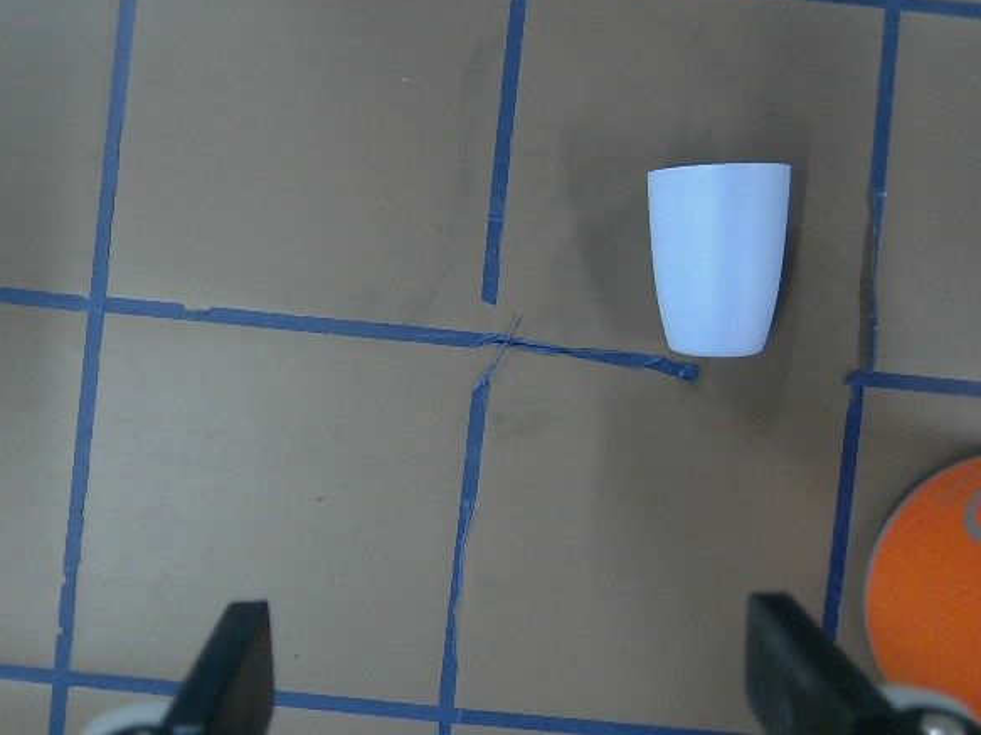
Q1. Seen from my wrist camera, is the cup near 717,214 above or below my line, and how far (inches)?
A1. 3.7 inches up

Q2. How much reach is still needed along the approach axis to get level with the cup near 717,214 (inches)?
A2. about 11.1 inches

Q3. how far left or right do the fingers have to go to be in line with the cup near 717,214
Measure in inches.
A3. 5.3 inches right

